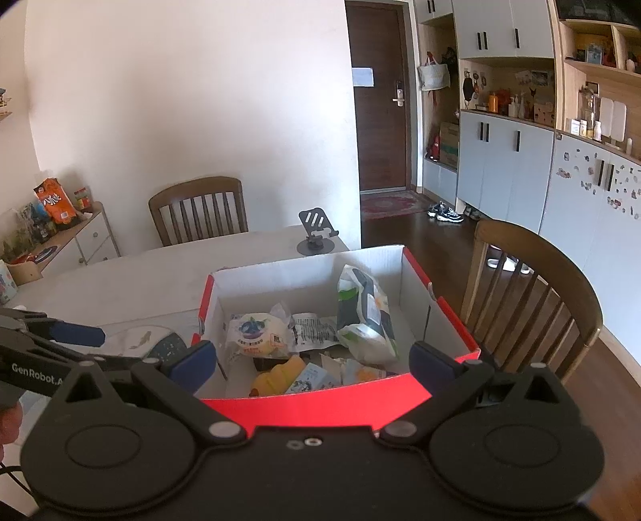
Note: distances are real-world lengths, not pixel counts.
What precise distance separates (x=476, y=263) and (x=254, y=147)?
3.367ft

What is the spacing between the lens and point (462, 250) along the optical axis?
2.052 meters

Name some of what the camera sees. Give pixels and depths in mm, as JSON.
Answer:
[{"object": "phone stand", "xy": [317, 237], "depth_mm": 603}, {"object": "yellow plush toy", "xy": [281, 375], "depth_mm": 318}, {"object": "green-and-white pouch", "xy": [365, 313], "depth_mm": 299}, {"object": "blueberry bun packet", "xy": [257, 333], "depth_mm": 348}]

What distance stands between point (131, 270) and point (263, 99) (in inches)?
36.20

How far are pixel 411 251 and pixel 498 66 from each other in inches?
70.55

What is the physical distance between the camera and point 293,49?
3.352 ft

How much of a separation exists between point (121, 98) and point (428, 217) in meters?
2.497

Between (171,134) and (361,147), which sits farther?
(361,147)

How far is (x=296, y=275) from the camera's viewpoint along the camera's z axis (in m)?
0.417

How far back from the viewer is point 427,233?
2.318 m

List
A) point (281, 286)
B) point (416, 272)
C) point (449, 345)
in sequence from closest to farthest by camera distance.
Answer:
point (449, 345)
point (416, 272)
point (281, 286)

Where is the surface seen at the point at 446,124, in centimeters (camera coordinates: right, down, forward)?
(119.6, -135.9, 226.4)

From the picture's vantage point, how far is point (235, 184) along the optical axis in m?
1.227

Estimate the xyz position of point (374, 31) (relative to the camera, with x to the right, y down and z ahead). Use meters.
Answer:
(0.603, -2.415, 2.200)

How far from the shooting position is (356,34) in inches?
86.42

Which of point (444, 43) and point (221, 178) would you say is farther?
point (444, 43)

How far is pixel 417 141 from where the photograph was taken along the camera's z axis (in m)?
2.752

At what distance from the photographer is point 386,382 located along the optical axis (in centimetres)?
23.3
